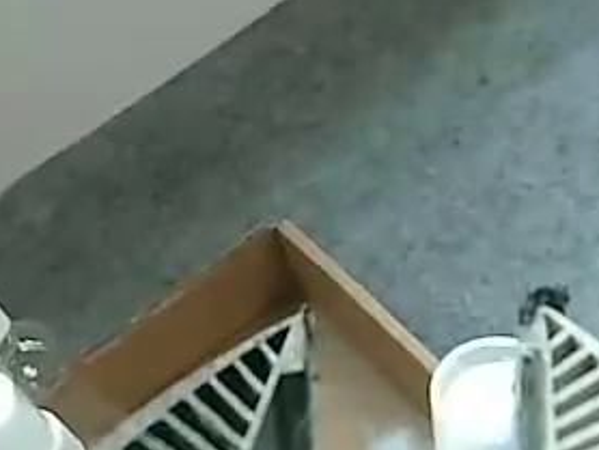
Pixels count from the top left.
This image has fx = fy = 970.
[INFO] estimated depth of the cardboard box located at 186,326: 392 mm
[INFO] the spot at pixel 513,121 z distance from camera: 450 mm
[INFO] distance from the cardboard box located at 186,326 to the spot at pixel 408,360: 96 mm
